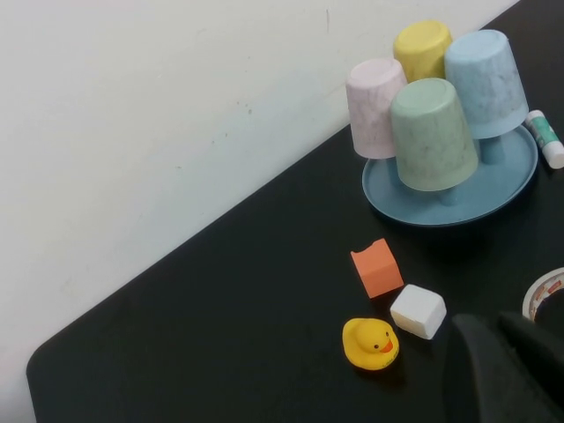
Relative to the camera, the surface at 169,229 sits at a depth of 674 mm.
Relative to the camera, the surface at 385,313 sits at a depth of 484 mm.
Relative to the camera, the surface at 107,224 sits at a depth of 626 mm.
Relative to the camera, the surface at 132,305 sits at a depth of 629 mm.
